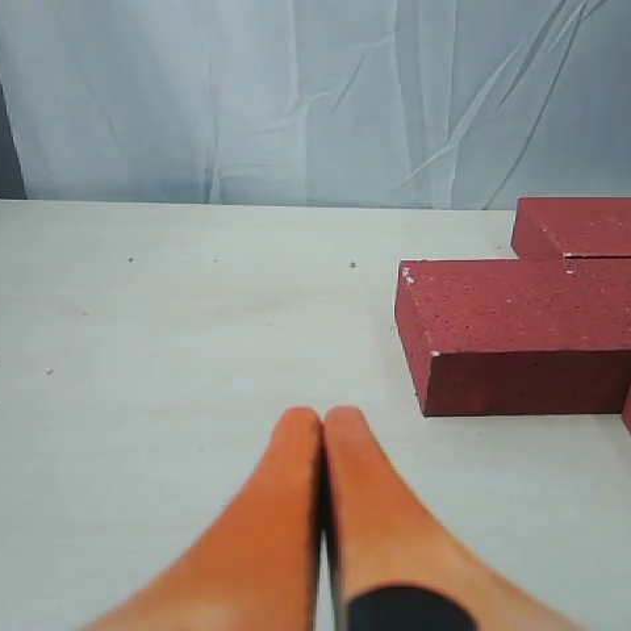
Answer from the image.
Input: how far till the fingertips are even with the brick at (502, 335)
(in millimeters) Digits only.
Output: 263
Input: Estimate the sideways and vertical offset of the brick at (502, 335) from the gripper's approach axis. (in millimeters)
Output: 114 to the right / 97 down
